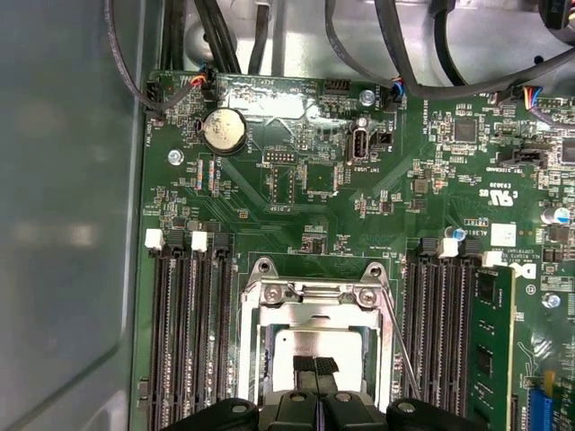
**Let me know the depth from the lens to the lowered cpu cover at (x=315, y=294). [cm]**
17 centimetres.

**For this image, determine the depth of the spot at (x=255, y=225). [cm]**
18 centimetres.

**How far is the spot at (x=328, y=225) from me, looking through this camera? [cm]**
18 centimetres.

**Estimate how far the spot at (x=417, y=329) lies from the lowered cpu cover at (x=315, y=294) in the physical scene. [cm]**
5 centimetres.

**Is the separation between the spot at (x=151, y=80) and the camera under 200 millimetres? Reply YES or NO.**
YES.

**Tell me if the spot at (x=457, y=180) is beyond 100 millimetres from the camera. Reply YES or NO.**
YES.

